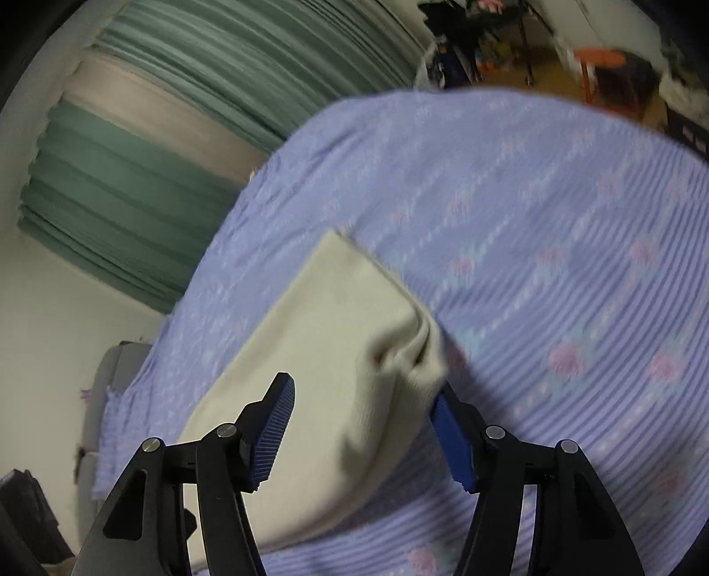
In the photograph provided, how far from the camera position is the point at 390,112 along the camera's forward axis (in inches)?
16.90

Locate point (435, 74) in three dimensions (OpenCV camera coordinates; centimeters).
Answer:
(52.5, -157.0, 132.2)

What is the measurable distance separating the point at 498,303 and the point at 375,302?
9.5cm

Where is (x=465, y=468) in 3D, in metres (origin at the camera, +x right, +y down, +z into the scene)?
(0.032, 0.049, 0.067)

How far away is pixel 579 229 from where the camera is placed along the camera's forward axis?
0.129 m

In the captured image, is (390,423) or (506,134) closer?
(390,423)

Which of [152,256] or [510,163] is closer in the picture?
[510,163]

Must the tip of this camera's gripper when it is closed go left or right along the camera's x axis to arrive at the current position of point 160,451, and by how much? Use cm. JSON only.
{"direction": "left", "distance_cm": 6.1}

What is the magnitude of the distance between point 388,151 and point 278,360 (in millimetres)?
310

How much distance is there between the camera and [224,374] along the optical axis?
1.102 ft

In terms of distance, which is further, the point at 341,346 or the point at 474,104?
the point at 474,104

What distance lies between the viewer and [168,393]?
59.9 centimetres

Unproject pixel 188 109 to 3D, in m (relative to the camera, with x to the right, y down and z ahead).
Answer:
(-1.183, -1.360, 1.265)

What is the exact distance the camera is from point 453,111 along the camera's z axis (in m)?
0.294

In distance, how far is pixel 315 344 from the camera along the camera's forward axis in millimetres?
244

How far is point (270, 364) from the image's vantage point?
0.926 ft

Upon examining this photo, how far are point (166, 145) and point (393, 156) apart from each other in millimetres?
1984

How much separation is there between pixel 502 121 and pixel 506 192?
12.5 cm

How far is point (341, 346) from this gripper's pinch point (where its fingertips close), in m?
0.093

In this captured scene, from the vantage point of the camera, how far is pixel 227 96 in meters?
1.315

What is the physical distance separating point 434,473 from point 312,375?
13.3 centimetres

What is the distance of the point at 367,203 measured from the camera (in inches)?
12.11

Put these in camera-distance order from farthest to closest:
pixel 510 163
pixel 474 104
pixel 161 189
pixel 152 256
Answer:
pixel 152 256 → pixel 161 189 → pixel 474 104 → pixel 510 163

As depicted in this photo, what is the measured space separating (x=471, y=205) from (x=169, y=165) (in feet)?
7.050

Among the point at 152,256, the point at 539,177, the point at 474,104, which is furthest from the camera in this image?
the point at 152,256

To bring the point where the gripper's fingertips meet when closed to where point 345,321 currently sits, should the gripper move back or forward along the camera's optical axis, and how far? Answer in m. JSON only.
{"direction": "forward", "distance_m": 0.100}

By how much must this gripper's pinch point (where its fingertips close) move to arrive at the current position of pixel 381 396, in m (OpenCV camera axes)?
(0.009, 0.004, -0.012)
